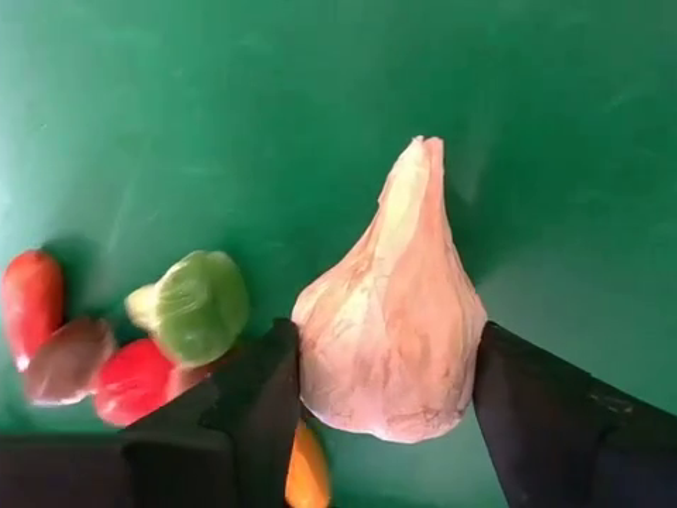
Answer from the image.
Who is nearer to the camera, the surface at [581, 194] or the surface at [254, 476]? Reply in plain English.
The surface at [254, 476] is closest.
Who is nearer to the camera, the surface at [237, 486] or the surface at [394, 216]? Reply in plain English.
The surface at [237, 486] is closest.
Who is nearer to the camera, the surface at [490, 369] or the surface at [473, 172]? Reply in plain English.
The surface at [490, 369] is closest.
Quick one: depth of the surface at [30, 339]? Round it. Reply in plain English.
That's 0.14 m.
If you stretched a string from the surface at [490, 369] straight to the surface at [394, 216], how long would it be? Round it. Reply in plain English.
I'd say 0.04 m.
